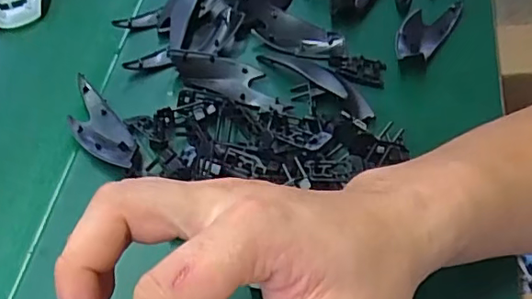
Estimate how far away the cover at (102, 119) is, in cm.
39.2
